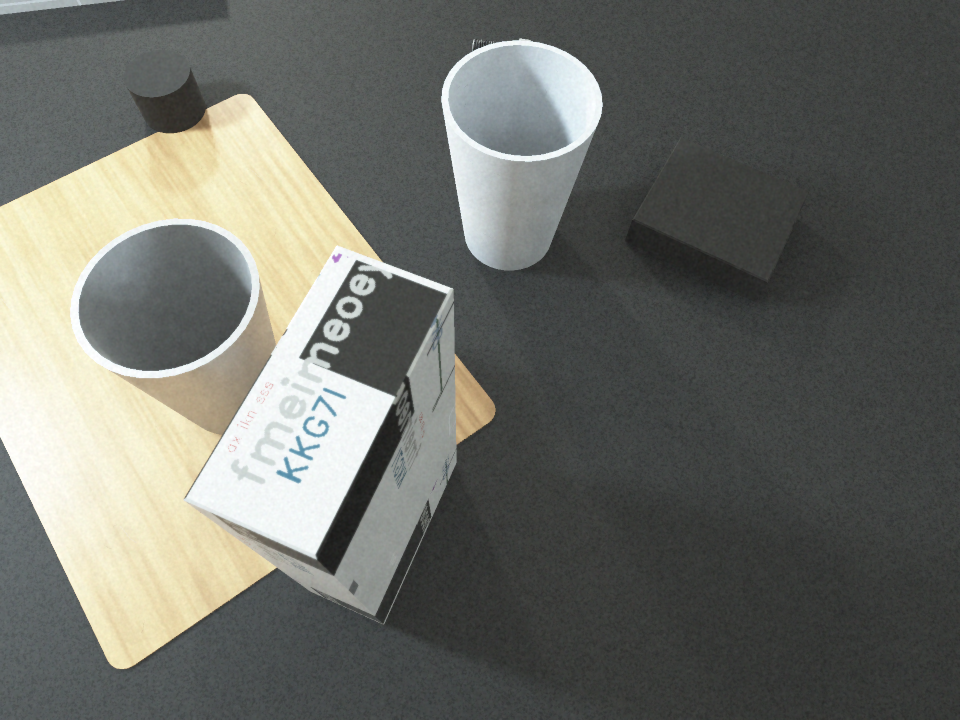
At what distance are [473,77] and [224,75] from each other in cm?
21.1

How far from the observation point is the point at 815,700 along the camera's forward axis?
1.049 feet

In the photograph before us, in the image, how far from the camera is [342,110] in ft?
1.51

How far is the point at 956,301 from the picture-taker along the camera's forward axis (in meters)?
0.41

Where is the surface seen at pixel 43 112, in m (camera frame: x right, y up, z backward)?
(-0.275, 0.156, -0.453)

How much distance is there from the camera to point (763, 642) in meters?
0.33

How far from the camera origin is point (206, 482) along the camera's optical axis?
18.1 cm

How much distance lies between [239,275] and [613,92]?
0.927ft

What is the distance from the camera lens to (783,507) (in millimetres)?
357

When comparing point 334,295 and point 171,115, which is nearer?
point 334,295

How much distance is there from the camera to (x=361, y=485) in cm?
19.0

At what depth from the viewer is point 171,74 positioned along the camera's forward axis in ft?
1.41

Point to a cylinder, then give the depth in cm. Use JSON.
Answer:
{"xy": [165, 91], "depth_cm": 42.2}

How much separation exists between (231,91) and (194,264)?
19.4cm

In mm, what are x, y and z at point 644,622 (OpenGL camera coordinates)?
(76, -121, -332)

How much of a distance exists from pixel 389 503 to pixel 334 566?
0.140 ft

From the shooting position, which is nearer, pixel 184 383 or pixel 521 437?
pixel 184 383

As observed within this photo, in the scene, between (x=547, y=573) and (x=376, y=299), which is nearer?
(x=376, y=299)
